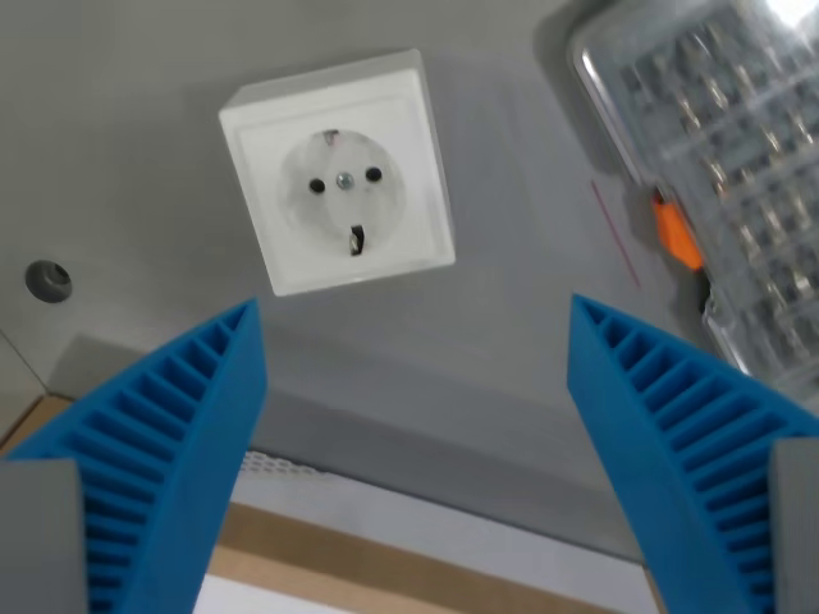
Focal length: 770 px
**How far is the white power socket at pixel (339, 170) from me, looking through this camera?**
About 9.9 in.

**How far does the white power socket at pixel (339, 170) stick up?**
I'd say 2.0 in.

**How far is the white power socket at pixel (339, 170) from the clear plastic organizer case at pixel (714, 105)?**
Estimated: 4.9 in.

